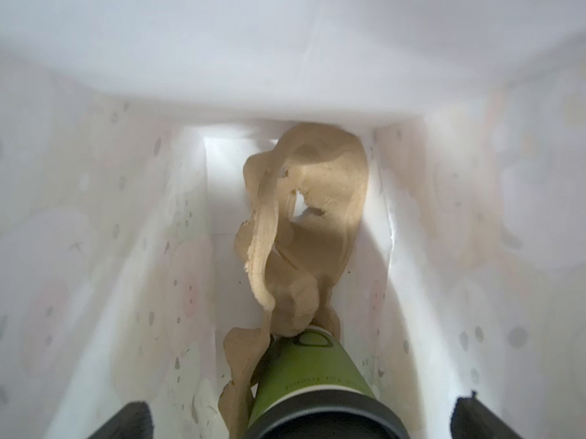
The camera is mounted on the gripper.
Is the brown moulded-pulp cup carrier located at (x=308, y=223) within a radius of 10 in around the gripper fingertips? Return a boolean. true
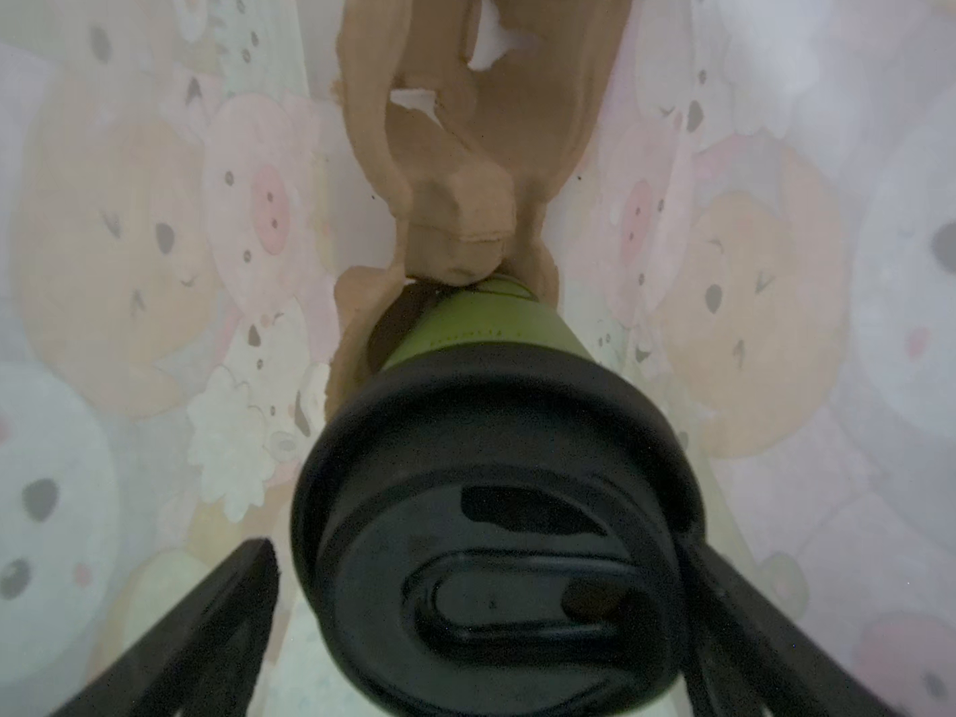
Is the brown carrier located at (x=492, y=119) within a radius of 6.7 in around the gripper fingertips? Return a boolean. true
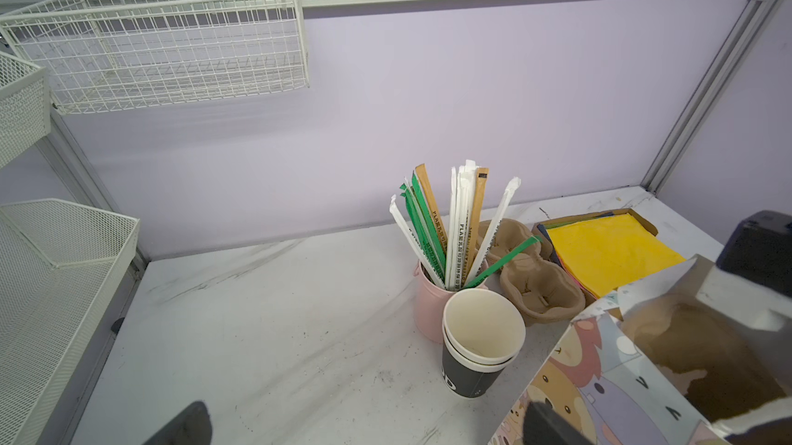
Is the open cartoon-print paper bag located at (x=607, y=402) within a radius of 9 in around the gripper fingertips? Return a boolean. true
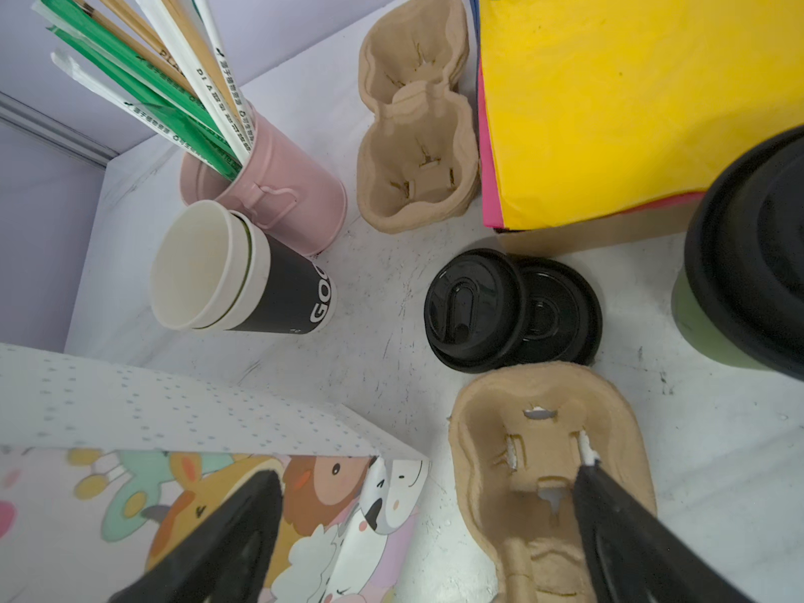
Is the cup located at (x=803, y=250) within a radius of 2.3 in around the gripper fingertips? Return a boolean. false
